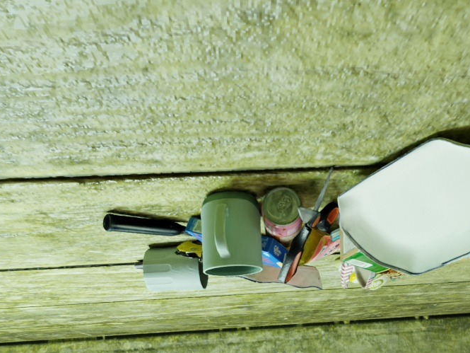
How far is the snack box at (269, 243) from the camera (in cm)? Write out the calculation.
Opposite edges: (187, 222), (284, 256)
Real size ≈ 15.9 cm
Size in pixels = √((284 − 187)² + (256 − 222)²) = 103 px
Focal length ≈ 650 px
Depth = focal length × real size ÷ size in pixels = 650 × 15.9 ÷ 103 = 100.3 cm
